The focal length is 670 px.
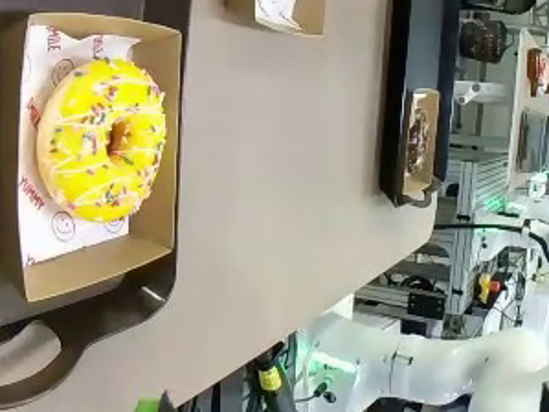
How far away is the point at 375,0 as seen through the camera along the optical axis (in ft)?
2.623

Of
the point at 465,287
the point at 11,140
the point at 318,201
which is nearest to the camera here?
the point at 11,140

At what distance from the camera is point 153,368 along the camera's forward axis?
488 millimetres

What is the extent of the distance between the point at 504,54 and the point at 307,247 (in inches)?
88.49

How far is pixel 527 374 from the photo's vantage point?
973mm

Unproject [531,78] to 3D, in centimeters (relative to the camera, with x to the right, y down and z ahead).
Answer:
(110.7, -55.5, 269.5)

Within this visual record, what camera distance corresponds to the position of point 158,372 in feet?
1.630

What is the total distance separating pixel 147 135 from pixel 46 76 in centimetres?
7.9

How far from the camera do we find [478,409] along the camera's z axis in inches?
38.97

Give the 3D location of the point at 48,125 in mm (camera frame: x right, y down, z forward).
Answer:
(-118, -40, 331)

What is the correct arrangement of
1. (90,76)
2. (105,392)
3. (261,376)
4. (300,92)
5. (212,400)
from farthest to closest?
(261,376) → (212,400) → (300,92) → (105,392) → (90,76)

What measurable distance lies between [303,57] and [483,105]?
2172 mm

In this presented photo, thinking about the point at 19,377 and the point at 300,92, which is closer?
the point at 19,377

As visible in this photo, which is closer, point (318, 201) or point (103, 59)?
point (103, 59)

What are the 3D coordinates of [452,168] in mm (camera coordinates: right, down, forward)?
(704, -149, 2570)

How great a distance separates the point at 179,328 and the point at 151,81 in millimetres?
209

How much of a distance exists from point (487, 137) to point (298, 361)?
1.844 metres

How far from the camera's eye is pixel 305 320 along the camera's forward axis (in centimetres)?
73.0

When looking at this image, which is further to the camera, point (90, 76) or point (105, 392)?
point (105, 392)

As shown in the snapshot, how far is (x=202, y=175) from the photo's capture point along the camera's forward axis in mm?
520

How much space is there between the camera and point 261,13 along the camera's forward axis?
55.4 cm

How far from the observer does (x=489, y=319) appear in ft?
9.856

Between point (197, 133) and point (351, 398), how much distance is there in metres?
0.738
